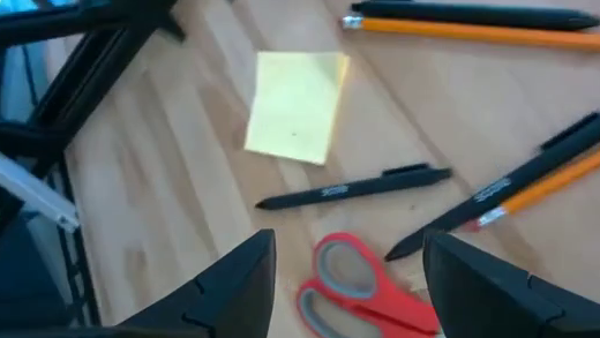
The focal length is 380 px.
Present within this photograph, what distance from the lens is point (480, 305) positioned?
2.94 inches

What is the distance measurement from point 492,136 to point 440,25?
0.076 meters

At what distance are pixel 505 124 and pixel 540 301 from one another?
158 millimetres

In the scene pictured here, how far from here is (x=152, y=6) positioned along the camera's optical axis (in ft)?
1.347

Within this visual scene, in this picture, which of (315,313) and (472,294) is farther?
(315,313)

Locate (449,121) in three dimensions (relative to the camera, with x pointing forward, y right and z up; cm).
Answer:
(21.7, 8.7, 2.8)

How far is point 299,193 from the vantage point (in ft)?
0.893

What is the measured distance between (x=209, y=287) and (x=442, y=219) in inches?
6.73

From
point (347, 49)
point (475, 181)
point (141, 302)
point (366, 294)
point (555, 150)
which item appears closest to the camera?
point (555, 150)

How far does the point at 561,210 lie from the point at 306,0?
0.230 meters

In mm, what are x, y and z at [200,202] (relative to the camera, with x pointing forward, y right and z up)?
(345, -89, -30)

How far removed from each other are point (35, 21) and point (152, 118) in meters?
0.143

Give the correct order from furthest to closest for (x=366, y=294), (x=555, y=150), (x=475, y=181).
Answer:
(x=366, y=294) > (x=475, y=181) > (x=555, y=150)

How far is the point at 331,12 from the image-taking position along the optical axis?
0.925 feet

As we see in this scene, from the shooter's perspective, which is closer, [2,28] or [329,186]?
[329,186]

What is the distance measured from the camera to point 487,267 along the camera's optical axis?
0.079 meters

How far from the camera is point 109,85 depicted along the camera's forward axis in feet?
1.524

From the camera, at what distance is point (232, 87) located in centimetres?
33.9

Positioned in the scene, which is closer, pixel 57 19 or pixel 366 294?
pixel 366 294

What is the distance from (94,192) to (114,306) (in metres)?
0.138

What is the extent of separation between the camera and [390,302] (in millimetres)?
223

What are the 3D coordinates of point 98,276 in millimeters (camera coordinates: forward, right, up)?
(432, -225, -120)

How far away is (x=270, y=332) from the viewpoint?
0.275 meters
